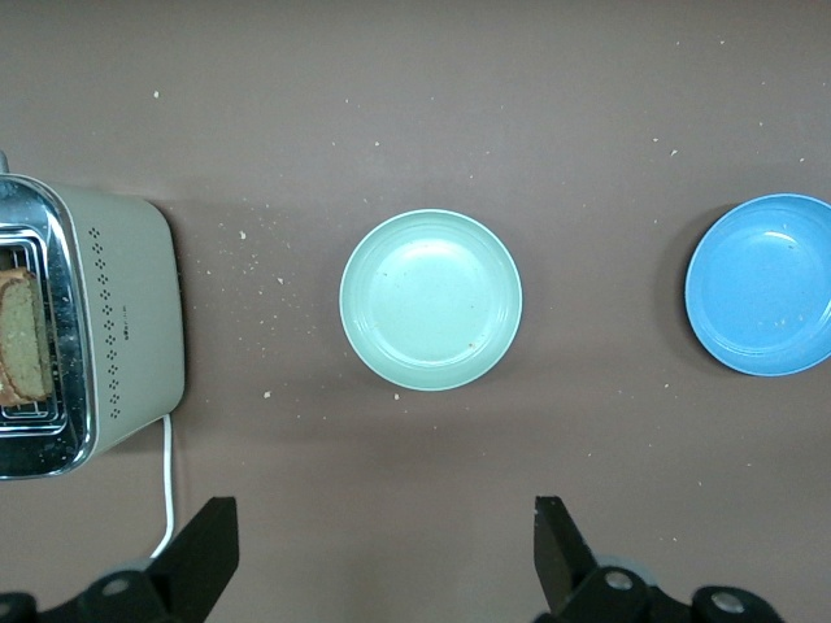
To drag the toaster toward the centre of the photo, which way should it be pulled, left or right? Right.
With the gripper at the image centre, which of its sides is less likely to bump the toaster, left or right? Right.
